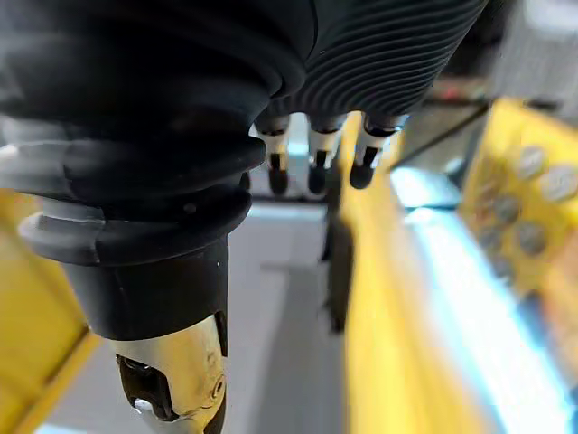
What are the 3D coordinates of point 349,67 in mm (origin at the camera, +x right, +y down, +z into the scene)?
(18, -44, 75)

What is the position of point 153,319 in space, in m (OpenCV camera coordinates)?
(-0.035, 0.025, 0.074)

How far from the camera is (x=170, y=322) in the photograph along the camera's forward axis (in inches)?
3.00

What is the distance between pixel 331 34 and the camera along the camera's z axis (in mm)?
62

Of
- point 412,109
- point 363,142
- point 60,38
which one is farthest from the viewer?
point 363,142

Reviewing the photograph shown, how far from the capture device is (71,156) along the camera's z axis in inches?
1.85

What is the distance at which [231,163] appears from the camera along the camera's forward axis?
62 mm

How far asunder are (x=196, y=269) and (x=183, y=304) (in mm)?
11

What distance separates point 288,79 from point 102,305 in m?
0.071

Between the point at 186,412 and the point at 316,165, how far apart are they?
0.453 feet

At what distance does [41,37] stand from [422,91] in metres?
0.100

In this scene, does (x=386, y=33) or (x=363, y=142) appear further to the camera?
(x=363, y=142)

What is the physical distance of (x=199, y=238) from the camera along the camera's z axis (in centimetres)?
6.5

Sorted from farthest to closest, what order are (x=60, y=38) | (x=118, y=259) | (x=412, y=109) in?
(x=412, y=109) → (x=118, y=259) → (x=60, y=38)

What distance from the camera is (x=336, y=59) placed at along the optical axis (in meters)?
0.072

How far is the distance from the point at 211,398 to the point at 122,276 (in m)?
0.057

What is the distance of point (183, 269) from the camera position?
7.1 centimetres

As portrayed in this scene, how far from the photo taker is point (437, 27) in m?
0.065

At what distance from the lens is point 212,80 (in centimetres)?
5.0

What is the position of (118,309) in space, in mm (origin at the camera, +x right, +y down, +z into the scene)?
(-42, 21, 70)

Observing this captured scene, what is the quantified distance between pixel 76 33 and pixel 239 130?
32 mm

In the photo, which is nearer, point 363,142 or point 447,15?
point 447,15

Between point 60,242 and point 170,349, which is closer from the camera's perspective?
point 60,242
